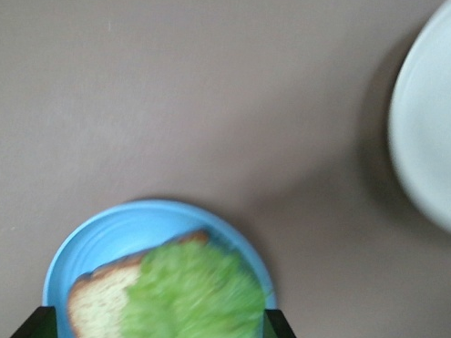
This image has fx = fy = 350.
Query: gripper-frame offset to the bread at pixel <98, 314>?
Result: Left by 0.066 m / down by 0.069 m / forward by 0.141 m.
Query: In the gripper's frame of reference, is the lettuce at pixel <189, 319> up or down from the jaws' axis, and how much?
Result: Down by 0.060 m.
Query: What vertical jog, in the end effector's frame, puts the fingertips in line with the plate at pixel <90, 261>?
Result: Down by 0.021 m.
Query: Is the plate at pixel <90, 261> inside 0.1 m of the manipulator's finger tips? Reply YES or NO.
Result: NO.
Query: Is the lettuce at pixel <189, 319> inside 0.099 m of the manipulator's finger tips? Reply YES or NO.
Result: NO.
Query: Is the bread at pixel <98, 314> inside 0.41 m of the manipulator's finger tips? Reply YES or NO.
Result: YES.
